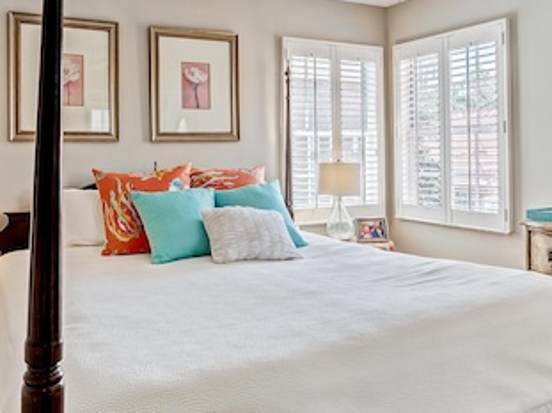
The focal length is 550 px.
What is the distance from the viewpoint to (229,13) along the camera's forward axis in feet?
13.4

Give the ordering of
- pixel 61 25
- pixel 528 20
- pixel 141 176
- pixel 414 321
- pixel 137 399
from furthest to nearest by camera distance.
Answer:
pixel 528 20, pixel 141 176, pixel 414 321, pixel 137 399, pixel 61 25

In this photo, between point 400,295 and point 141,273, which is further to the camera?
point 141,273

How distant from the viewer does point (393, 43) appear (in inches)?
192

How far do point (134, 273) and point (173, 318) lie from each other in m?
0.74

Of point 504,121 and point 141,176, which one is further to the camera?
point 504,121

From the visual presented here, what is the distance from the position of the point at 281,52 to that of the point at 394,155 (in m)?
1.36

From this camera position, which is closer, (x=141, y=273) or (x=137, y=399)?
(x=137, y=399)

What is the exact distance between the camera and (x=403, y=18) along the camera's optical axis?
4756 mm

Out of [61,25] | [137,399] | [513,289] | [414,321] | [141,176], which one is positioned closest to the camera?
[61,25]

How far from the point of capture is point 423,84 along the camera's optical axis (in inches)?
180

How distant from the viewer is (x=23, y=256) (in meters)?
2.80

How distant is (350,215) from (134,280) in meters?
2.78

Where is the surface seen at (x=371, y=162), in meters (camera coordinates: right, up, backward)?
(0.80, 0.39, -4.86)

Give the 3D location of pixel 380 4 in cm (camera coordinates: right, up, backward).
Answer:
(90, 176, -481)

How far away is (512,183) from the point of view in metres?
4.07

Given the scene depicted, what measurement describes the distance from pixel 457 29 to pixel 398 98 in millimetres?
751

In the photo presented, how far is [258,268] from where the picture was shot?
256 centimetres

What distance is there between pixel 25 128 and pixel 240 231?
1605mm

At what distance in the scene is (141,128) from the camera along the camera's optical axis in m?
3.76

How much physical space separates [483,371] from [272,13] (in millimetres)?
3285

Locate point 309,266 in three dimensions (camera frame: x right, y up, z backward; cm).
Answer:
(14, -27, -261)

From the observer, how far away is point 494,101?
4104 mm
